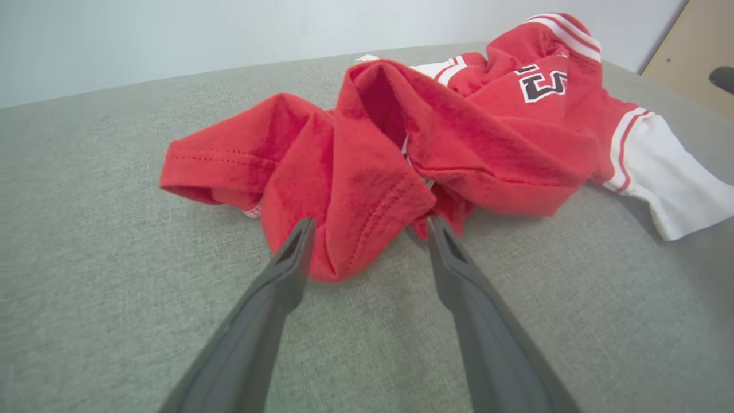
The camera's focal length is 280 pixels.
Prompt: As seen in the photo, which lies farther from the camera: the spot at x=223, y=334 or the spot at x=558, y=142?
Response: The spot at x=558, y=142.

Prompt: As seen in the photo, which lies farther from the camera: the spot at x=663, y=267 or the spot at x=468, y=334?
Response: The spot at x=663, y=267.

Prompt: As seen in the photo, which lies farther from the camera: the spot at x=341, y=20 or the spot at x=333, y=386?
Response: The spot at x=341, y=20.

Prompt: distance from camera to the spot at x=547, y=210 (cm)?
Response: About 15.8 cm.

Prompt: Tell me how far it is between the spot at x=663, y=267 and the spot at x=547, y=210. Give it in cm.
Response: About 9.3 cm.

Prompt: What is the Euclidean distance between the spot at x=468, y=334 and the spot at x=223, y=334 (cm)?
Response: About 6.0 cm.

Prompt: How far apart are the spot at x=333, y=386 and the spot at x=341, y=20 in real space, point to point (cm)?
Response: About 55.8 cm.

